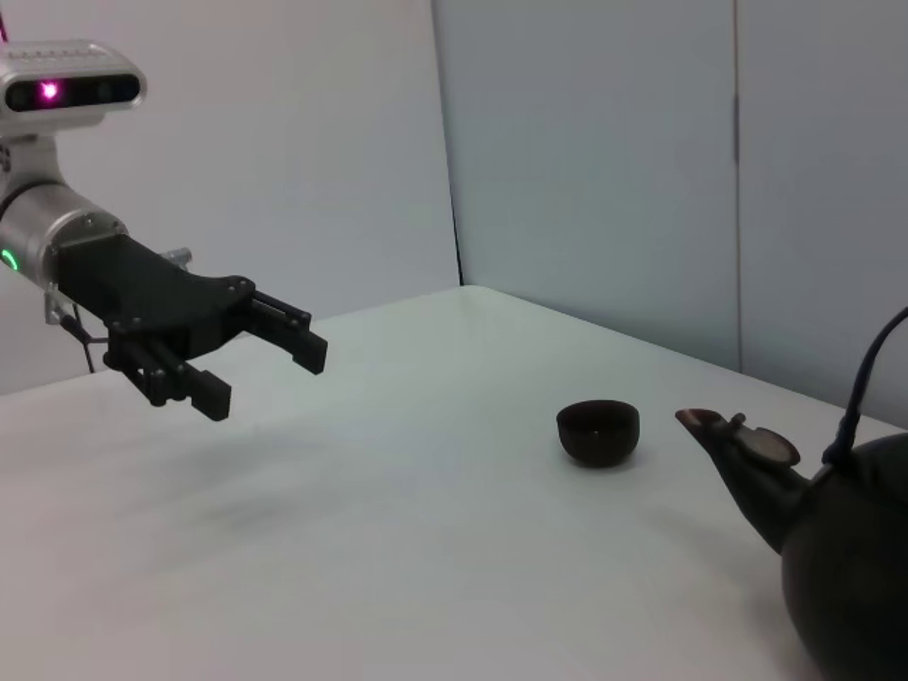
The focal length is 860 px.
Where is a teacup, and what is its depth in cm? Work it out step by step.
Location: (599, 430)
Endpoints: (559, 434), (639, 434)
Size in the image = 639 - 559 = 80 px
Physical size ≈ 4.8 cm
Distance from the camera = focal length × physical size / size in the image = 860 × 4.8 / 80 = 51.6 cm
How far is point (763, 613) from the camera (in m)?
0.383
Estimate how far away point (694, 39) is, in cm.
63.1
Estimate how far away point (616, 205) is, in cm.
75.2
